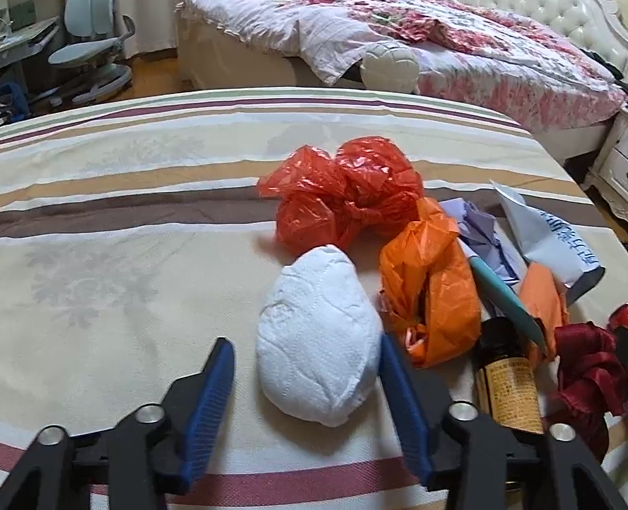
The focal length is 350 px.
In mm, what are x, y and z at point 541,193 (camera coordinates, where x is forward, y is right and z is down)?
(235, 182, -49)

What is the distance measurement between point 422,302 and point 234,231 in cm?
9.8

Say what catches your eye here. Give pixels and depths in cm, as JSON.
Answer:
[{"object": "brown bottle", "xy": [510, 384], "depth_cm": 10.8}, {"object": "red bag", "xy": [346, 200], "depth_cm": 15.6}, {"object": "white paper wad", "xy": [317, 332], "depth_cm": 10.5}, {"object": "orange bag", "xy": [432, 292], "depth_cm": 12.1}]

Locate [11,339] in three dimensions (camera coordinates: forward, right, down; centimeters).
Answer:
(11.6, -14.2, 4.0)

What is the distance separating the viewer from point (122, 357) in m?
0.122

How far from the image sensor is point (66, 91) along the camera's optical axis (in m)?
1.671

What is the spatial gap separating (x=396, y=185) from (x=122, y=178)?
0.168 m

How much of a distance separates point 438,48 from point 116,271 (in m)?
0.687

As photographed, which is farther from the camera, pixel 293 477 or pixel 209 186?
pixel 209 186

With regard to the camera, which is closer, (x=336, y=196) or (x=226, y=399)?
(x=226, y=399)

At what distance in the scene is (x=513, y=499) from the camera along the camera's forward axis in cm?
9.0

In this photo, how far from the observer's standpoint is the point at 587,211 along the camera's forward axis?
23.2 cm

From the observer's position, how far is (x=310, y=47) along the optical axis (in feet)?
1.767

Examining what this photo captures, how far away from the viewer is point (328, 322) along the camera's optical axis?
10.6cm

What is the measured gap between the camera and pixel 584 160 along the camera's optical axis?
4.754 ft

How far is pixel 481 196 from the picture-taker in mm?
216

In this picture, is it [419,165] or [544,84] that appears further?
[544,84]

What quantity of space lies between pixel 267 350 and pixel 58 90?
8.474 ft
